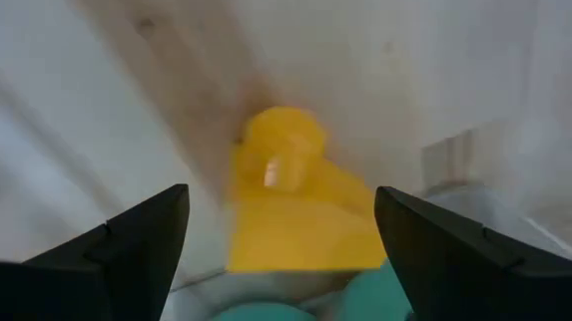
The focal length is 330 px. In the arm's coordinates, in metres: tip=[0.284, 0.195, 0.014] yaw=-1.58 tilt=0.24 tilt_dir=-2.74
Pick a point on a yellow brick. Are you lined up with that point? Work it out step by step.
Yellow brick: pixel (297, 201)
Going straight down, the gripper lands at: (283, 197)
Offset right in the picture ≈ 0.005 m
Offset up in the picture ≈ -0.001 m
Picture right, in the arm's axes = (cos(yaw), sin(yaw)) = (cos(-1.58), sin(-1.58)) = (-0.009, -1.000)
Picture up, in the arm's axes = (-sin(yaw), cos(yaw)) = (1.000, -0.009)
Move = offset right × picture right + offset up × picture up = 0.005 × (-0.009, -1.000) + (-0.001) × (1.000, -0.009) = (-0.001, -0.005) m
Target = tip + move = (0.284, 0.195) + (-0.001, -0.005) = (0.283, 0.190) m
Length of the move = √((-0.001)² + (-0.005)²) = 0.005 m
Lined up (within 0.02 m)? 0.005 < 0.02, so yes
